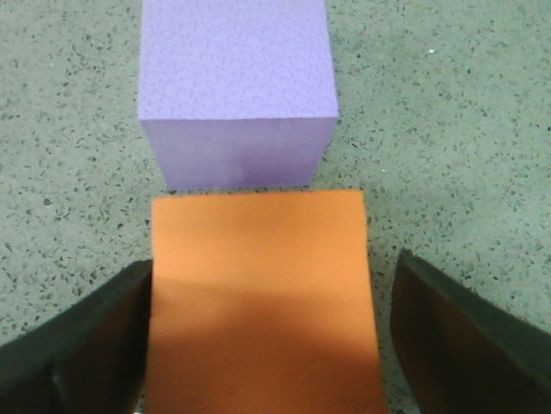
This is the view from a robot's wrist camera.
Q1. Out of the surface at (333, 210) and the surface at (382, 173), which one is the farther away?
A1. surface at (382, 173)

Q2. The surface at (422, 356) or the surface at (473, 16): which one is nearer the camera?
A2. surface at (422, 356)

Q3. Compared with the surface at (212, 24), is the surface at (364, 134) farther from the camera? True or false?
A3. True

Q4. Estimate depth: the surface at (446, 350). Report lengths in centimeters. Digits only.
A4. 8.8

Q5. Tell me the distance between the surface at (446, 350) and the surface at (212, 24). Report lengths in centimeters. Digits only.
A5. 11.5

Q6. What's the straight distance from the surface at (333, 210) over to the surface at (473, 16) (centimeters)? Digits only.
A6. 17.1

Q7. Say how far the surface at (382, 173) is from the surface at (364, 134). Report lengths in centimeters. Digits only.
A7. 2.1

